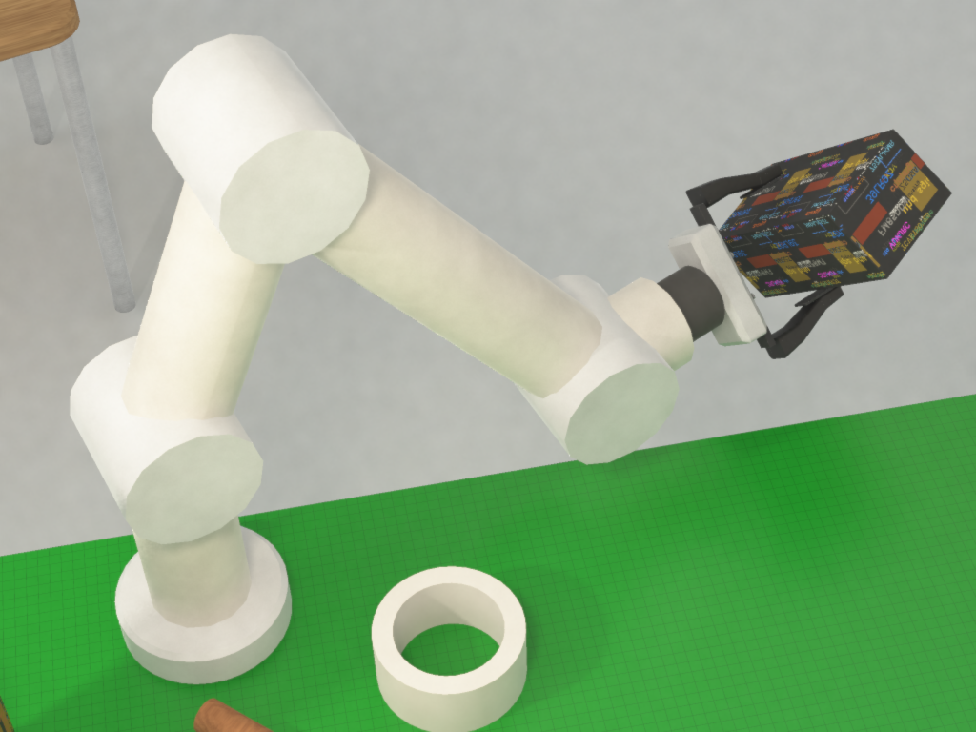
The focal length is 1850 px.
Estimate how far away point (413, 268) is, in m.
1.12
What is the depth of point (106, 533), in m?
2.15
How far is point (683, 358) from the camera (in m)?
1.31
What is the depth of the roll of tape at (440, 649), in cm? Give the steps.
True size ≈ 10.1 cm
Opposite edges: (374, 651), (525, 647)
Size in the image = √((525 - 374)² + (651 - 647)²) = 151 px
Depth = focal length · true size / size in the image = 1850 · 10.1 / 151 = 123.7 cm
